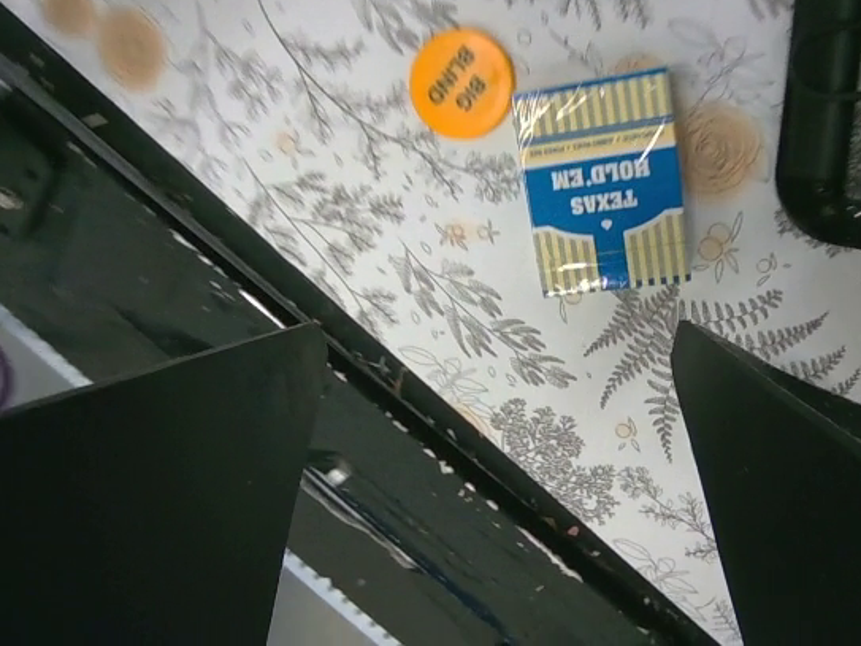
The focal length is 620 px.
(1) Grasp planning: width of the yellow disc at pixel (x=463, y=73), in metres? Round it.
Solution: 0.05 metres.
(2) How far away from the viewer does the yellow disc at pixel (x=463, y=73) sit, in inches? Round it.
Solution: 11 inches.
